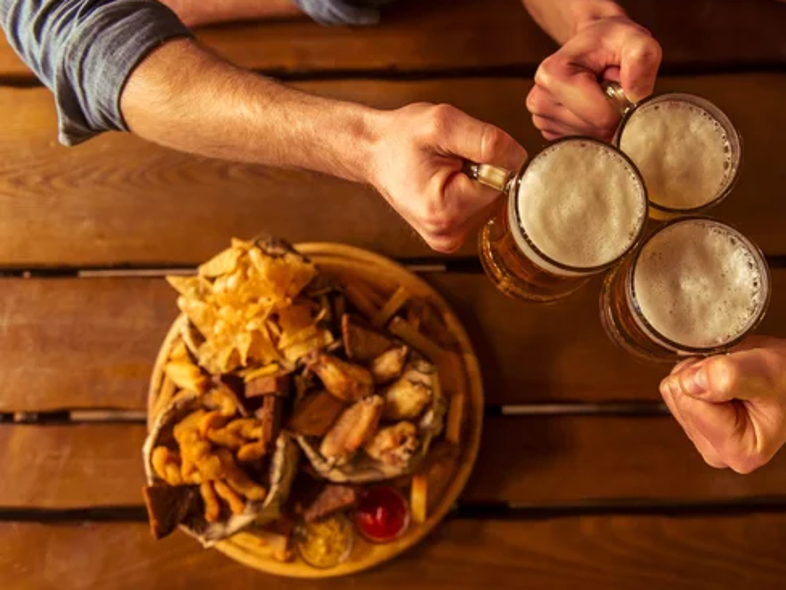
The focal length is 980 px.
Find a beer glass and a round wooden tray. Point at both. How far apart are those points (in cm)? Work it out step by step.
Beer glass: at (561, 218), depth ≈ 70.2 cm
Round wooden tray: at (451, 382), depth ≈ 87.4 cm
Difference across the image ≈ 16.1 cm
Depth difference = 87.4 − 70.2 = 17.2 cm
Distance = √(difference across the image² + depth difference²) = √(16.1² + 17.2²) = 23.6 cm
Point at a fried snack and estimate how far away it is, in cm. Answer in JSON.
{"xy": [340, 376], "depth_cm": 79.8}
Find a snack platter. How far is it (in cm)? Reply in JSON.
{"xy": [308, 410], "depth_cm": 80.4}
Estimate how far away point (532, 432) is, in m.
0.896
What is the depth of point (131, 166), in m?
0.933
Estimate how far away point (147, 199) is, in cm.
92.8
